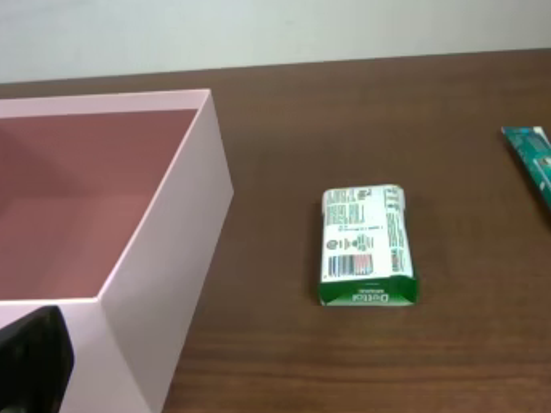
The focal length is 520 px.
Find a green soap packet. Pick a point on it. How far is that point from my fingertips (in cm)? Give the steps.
Where the fingertips would meet: at (317, 334), depth ≈ 9.5 cm
Green soap packet: at (367, 276), depth ≈ 29.1 cm
Forward = object depth − fingertip depth = 29.1 − 9.5 = 19.6 cm
Right of the fingertips ≈ 2.7 cm
Down from the fingertips ≈ 3.9 cm
Distance = √(forward² + right² + down²) = √(19.6² + 2.7² + 3.9²) = 20.2 cm
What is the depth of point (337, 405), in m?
0.257
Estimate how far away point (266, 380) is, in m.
0.273
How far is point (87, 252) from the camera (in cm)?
37.3
